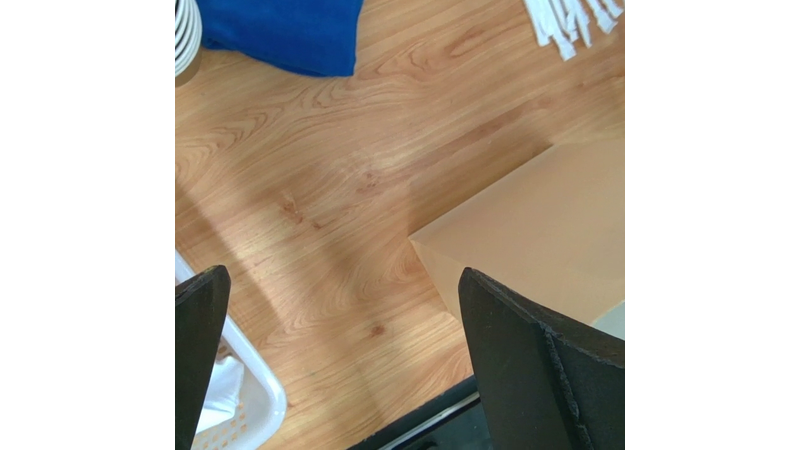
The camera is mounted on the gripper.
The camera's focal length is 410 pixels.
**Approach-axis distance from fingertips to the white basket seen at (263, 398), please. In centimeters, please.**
3.4

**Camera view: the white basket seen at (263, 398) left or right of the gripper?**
left

